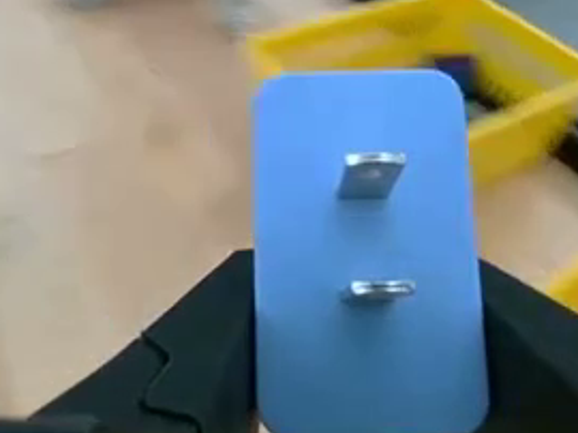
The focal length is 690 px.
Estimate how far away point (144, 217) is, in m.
0.335
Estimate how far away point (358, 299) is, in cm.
8.5
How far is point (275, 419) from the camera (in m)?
0.083
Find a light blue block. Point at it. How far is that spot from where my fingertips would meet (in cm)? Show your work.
Where the fingertips would meet: pixel (351, 278), depth ≈ 10.9 cm
Light blue block: pixel (369, 367), depth ≈ 8.4 cm
Ahead = object depth − fingertip depth = 8.4 − 10.9 = -2.5 cm
Right of the fingertips ≈ 0.0 cm
Down from the fingertips ≈ 0.7 cm
Distance = √(ahead² + right² + down²) = √((-2.5)² + 0.0² + 0.7²) = 2.6 cm
